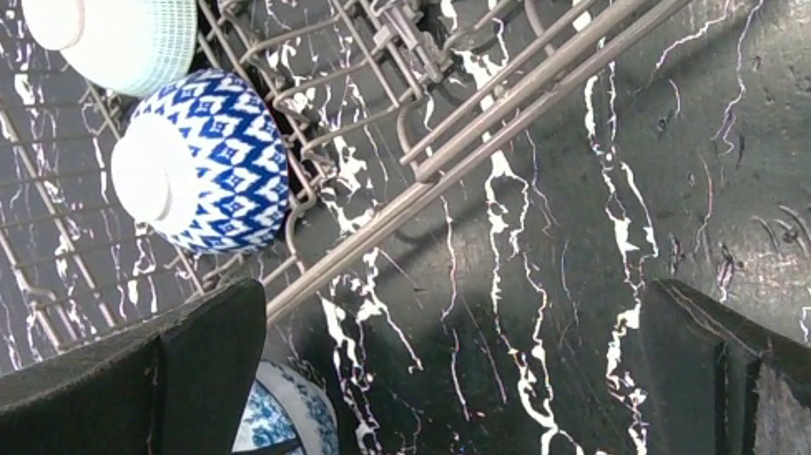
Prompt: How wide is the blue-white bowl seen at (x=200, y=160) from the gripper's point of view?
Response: About 0.096 metres, judging by the image.

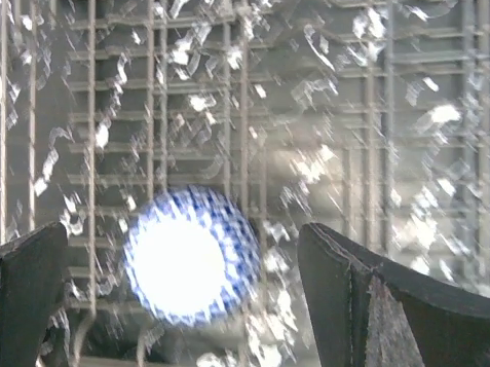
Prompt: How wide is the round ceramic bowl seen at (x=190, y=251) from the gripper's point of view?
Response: About 0.105 metres, judging by the image.

